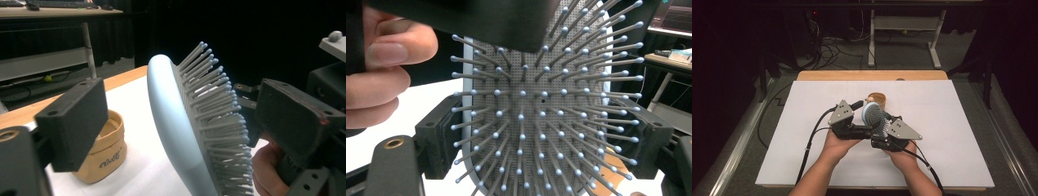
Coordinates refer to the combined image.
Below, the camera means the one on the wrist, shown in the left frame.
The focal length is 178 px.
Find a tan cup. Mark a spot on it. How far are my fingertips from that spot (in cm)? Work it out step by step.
Where the fingertips would meet: at (181, 90), depth ≈ 10.8 cm
Tan cup: at (104, 153), depth ≈ 24.1 cm
Ahead = object depth − fingertip depth = 24.1 − 10.8 = 13.3 cm
Right of the fingertips ≈ -9.8 cm
Down from the fingertips ≈ 7.9 cm
Total distance = √(ahead² + right² + down²) = √(13.3² + (-9.8)² + 7.9²) = 18.3 cm
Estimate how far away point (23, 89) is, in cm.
166.9
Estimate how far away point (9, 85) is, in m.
1.649
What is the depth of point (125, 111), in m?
0.406
